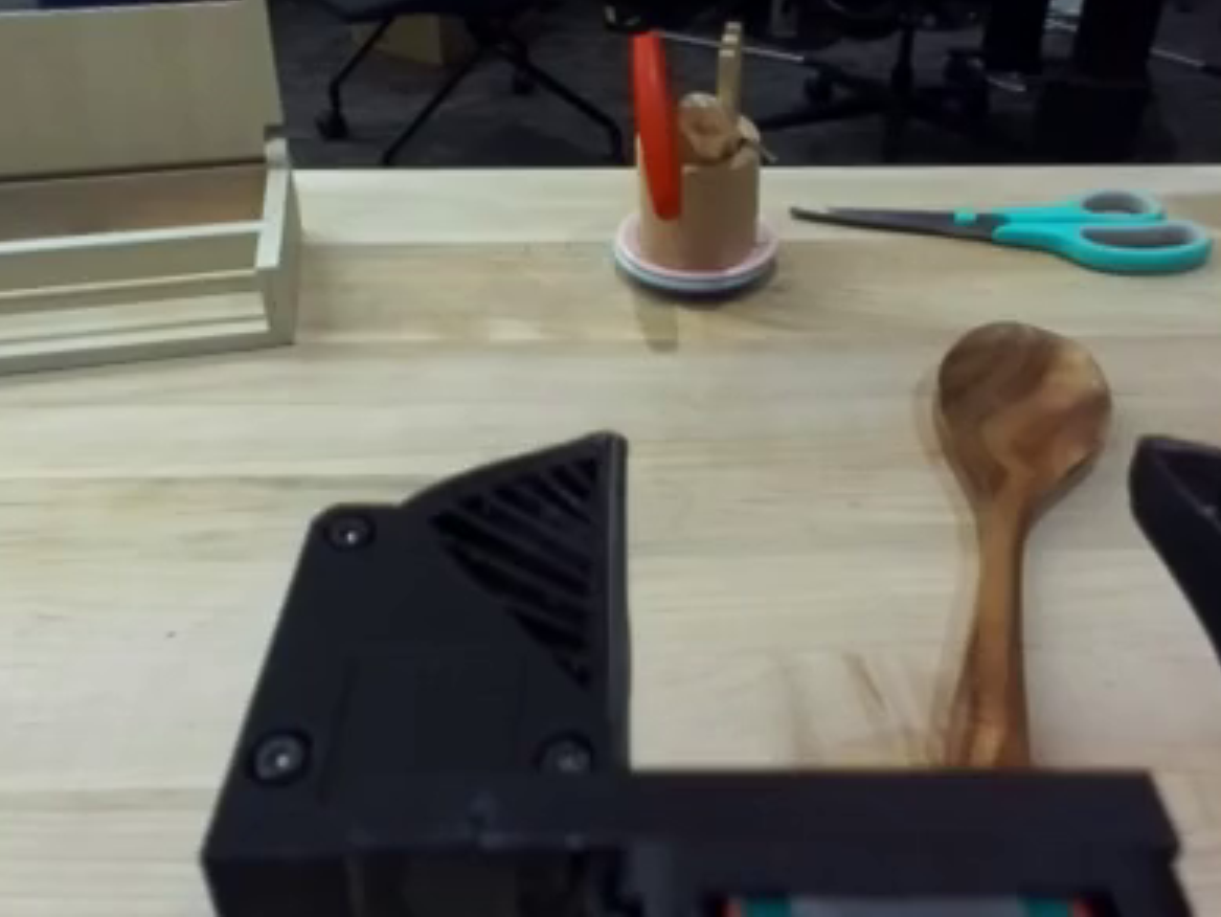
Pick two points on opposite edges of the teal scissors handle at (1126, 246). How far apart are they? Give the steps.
Actual size ≈ 10.4 cm
Edge pixels: (993, 241), (1209, 250)
Size in the image = sqrt((1209 - 993)^2 + (250 - 241)^2) = 216 px
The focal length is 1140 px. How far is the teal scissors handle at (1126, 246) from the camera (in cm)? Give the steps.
Distance from the camera = focal length * actual size / size in the image = 1140 * 10.4 / 216 = 54.9 cm
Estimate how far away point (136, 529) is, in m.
0.421
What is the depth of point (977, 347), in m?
0.486
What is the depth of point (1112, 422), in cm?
47.3
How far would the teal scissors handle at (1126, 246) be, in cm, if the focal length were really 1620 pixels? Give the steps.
Distance from the camera = focal length * actual size / size in the image = 1620 * 10.4 / 216 = 78.0 cm
